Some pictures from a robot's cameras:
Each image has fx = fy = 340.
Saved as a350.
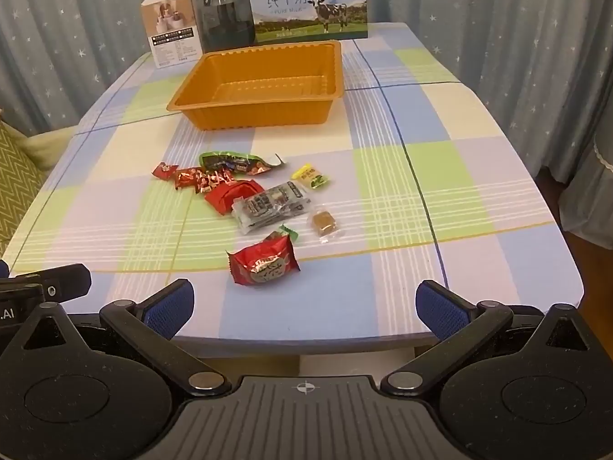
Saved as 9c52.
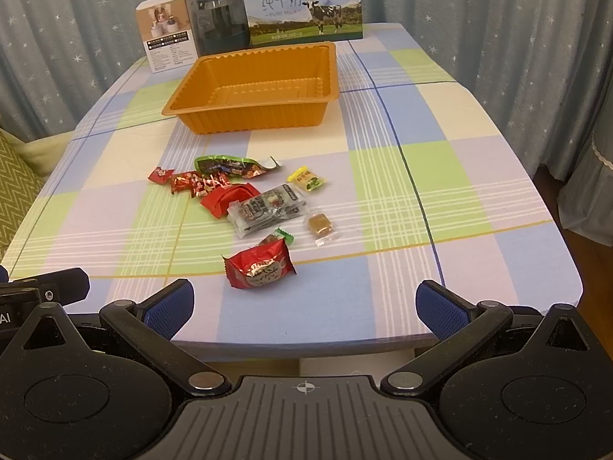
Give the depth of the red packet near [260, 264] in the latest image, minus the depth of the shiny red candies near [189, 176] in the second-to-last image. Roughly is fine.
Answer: -14 cm
